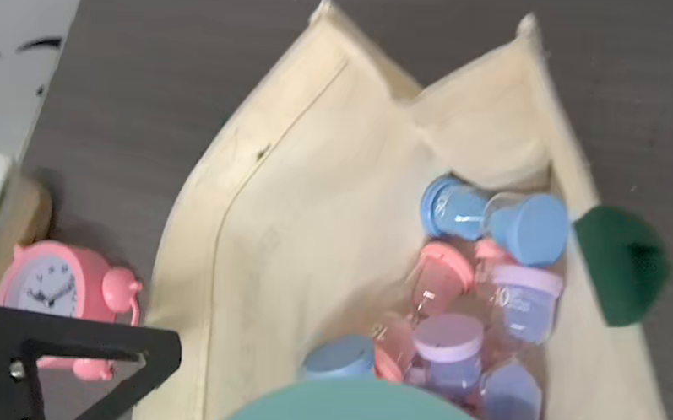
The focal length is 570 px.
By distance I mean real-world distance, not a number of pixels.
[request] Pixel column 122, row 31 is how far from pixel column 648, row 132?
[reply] 53.8 cm
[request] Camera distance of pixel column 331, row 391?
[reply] 8.1 cm
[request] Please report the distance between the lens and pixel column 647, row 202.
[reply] 39.0 cm
